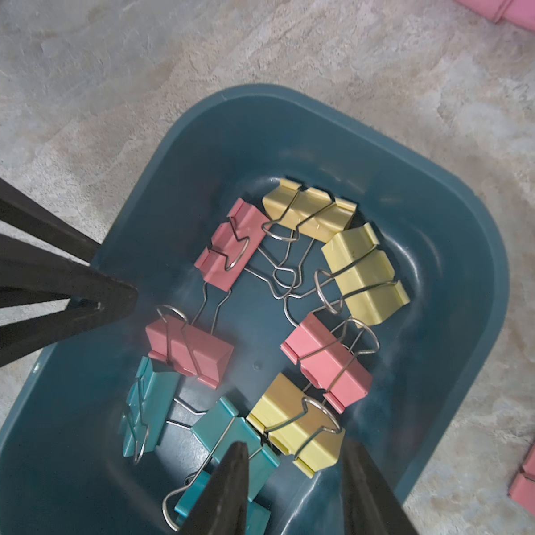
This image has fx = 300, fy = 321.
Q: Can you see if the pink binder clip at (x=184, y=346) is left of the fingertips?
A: Yes
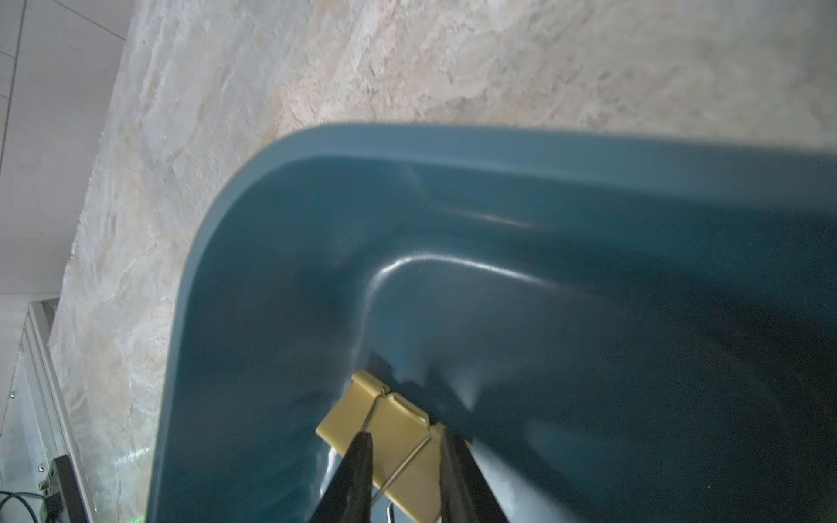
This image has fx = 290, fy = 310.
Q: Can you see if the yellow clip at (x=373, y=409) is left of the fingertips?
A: Yes
